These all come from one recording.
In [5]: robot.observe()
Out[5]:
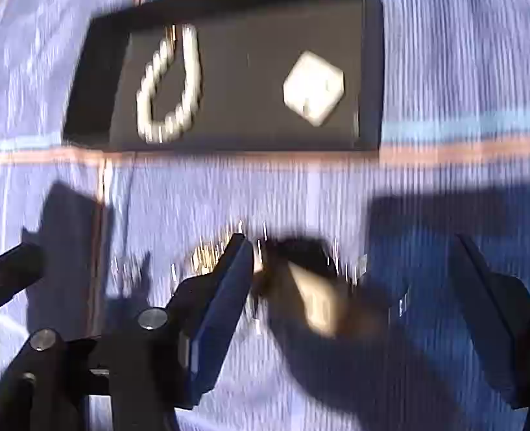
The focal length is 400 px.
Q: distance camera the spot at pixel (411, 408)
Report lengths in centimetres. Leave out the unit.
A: 16.7
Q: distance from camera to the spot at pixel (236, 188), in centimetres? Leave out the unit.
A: 22.2
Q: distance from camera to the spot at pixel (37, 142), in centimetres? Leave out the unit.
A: 31.8
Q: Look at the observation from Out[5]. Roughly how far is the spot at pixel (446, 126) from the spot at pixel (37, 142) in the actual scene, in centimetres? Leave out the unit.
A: 33.1
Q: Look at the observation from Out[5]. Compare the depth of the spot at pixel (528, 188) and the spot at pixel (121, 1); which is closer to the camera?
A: spot at pixel (528, 188)
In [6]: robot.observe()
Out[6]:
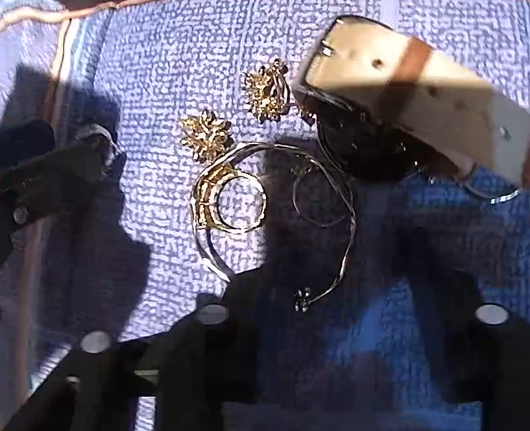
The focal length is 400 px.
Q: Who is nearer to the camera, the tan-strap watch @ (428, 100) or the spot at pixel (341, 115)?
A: tan-strap watch @ (428, 100)
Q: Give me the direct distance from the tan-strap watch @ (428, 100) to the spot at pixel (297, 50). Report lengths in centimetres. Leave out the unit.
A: 7.8
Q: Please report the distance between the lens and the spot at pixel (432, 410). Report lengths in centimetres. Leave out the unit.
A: 11.3
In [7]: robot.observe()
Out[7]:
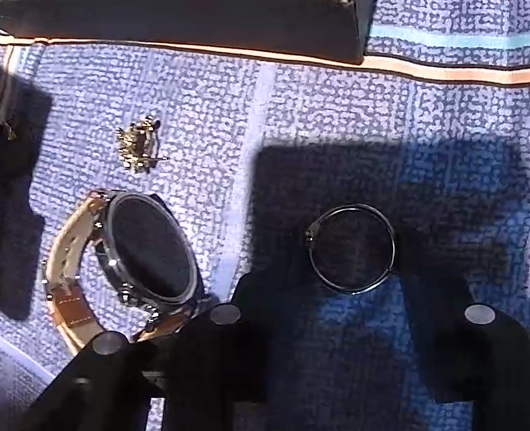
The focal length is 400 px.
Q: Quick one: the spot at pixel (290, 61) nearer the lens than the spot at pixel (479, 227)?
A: no
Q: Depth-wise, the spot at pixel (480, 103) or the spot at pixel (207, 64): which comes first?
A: spot at pixel (480, 103)
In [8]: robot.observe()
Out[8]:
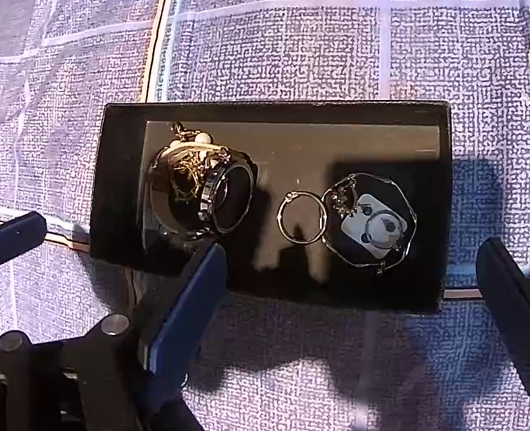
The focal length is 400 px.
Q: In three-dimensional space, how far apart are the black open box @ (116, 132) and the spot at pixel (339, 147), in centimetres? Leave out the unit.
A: 14.2
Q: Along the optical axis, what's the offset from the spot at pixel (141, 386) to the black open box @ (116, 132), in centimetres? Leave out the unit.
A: 16.5
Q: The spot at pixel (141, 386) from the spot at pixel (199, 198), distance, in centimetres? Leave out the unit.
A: 17.1
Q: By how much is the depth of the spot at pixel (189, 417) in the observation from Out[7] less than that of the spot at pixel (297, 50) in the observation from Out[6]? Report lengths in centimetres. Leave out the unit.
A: 6.9
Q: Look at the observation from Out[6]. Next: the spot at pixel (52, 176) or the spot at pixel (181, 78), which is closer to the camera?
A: spot at pixel (52, 176)
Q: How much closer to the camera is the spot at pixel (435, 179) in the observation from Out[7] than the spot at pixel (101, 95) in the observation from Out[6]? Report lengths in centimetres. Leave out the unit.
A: 4.4
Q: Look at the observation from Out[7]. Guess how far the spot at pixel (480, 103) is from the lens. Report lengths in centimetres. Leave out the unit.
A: 11.3
